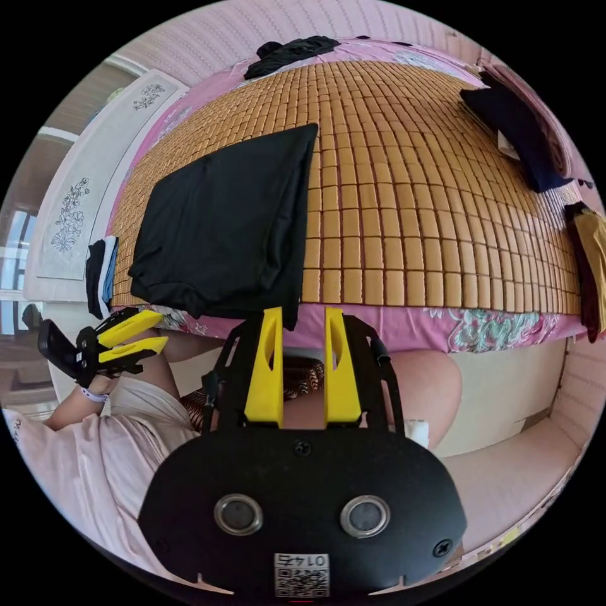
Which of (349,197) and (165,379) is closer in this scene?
(349,197)

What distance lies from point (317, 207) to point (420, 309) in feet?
0.576

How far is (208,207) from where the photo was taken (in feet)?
0.826

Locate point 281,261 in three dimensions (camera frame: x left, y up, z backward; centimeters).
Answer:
(2.6, 5.9, -21.3)

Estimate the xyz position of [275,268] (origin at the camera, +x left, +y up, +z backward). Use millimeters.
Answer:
(34, 50, -213)

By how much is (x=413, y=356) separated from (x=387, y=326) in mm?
51

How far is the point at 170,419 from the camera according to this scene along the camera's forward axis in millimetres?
262

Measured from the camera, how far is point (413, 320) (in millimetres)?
176

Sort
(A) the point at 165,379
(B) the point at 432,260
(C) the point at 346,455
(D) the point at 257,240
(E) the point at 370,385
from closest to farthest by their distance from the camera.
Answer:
(C) the point at 346,455, (E) the point at 370,385, (B) the point at 432,260, (D) the point at 257,240, (A) the point at 165,379

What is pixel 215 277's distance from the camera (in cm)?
24.5

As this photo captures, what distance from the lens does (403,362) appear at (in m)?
0.183

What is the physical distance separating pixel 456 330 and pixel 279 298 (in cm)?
22.3

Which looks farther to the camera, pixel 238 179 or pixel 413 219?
pixel 238 179

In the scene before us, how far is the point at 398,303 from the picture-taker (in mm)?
174

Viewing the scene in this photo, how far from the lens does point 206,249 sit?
0.250 m

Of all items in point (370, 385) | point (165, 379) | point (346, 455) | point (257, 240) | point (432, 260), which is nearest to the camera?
point (346, 455)

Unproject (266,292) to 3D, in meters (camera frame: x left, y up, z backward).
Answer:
(0.047, 0.021, -0.221)

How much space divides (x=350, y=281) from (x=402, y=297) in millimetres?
60

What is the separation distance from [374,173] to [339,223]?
0.311ft

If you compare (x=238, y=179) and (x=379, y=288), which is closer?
(x=379, y=288)

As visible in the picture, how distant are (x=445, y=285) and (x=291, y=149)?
0.285 metres

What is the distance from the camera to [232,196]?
0.777 feet

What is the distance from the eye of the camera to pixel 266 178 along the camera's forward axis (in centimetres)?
21.9
